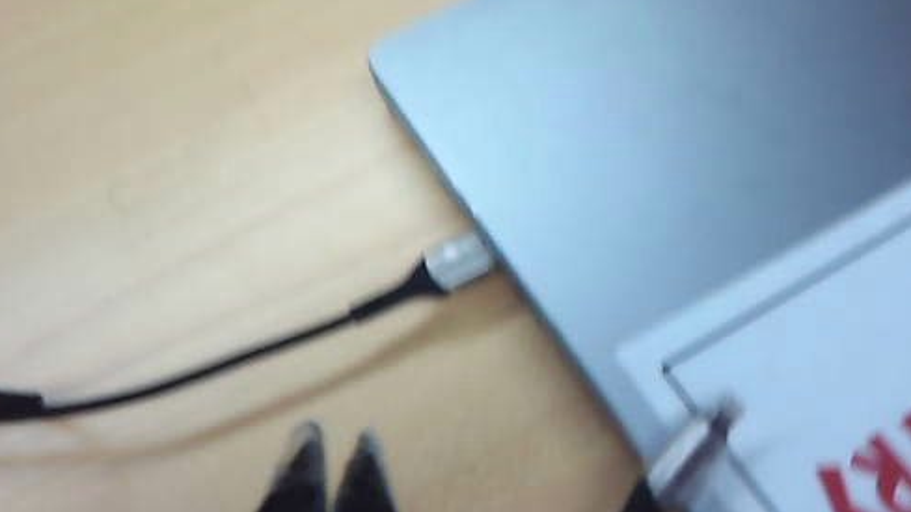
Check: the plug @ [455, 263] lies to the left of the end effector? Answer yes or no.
no

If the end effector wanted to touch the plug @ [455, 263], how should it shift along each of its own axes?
right: 0.8 inches, down: 2.5 inches and forward: 4.6 inches

